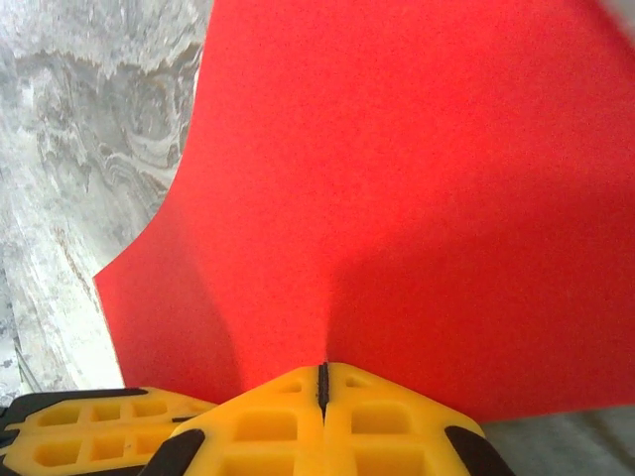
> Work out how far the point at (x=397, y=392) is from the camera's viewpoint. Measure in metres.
roughly 0.075 m
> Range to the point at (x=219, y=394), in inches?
roughly 5.3 in
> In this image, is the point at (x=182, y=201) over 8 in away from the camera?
no
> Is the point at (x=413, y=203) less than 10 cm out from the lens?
yes
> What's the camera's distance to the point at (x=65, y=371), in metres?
roughly 0.339 m
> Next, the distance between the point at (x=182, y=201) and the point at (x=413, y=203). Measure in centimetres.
roughly 8.8 cm
